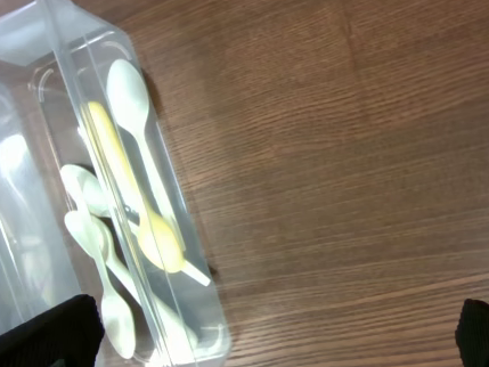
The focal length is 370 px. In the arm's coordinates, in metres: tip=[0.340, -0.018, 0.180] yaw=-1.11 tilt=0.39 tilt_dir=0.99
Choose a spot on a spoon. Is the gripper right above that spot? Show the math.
Spoon: pixel (117, 321)
Going straight down, the gripper lands at: (330, 202)
Gap right in the image ~ -0.181 m
Gap up in the image ~ -0.110 m
Image right, in the arm's axes = (cos(yaw), sin(yaw)) = (cos(-1.11), sin(-1.11)) = (0.445, -0.896)
Image up, in the arm's axes = (-sin(yaw), cos(yaw)) = (0.896, 0.445)
Move = gap right * image right + gap up * image up = -0.181 * (0.445, -0.896) + (-0.110) * (0.896, 0.445) = (-0.179, 0.113) m
Target = tip + move = (0.340, -0.018) + (-0.179, 0.113) = (0.161, 0.095) m
Length of the move = sqrt((-0.179)**2 + 0.113**2) = 0.212 m
Lined up (within 0.02 m)? 0.212 >= 0.02, so no
